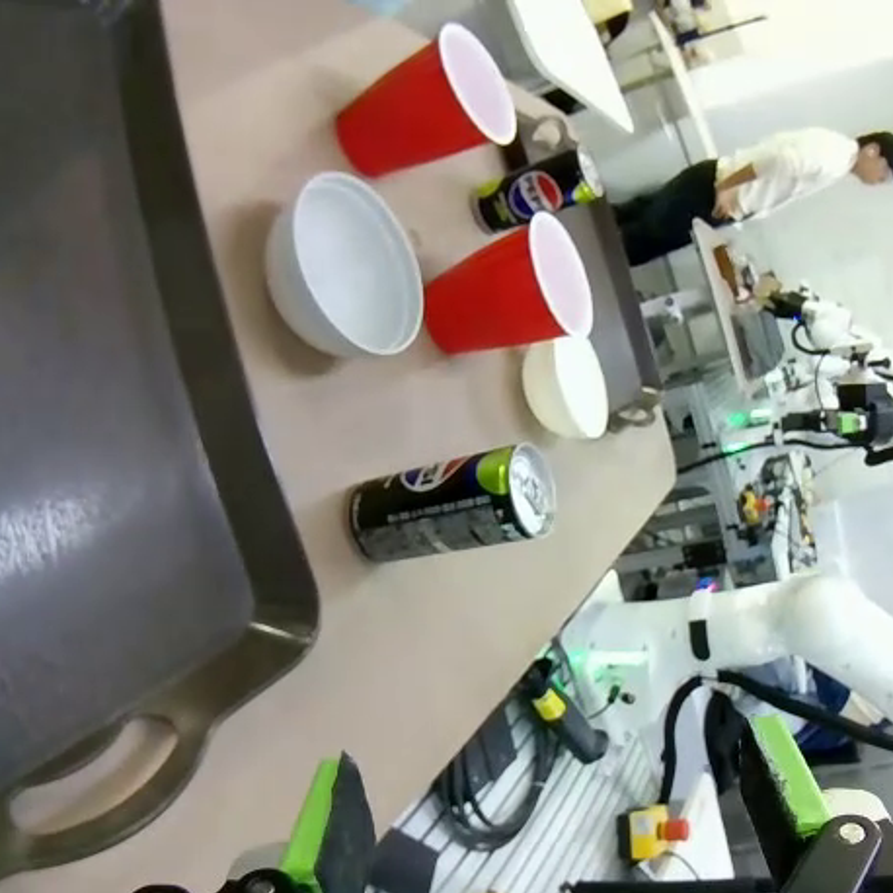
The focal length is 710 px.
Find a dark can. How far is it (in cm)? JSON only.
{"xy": [488, 498], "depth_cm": 37.5}
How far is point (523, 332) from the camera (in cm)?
52.6
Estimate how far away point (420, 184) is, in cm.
59.0
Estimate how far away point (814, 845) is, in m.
0.083
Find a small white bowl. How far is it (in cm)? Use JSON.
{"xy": [340, 258], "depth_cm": 43.3}
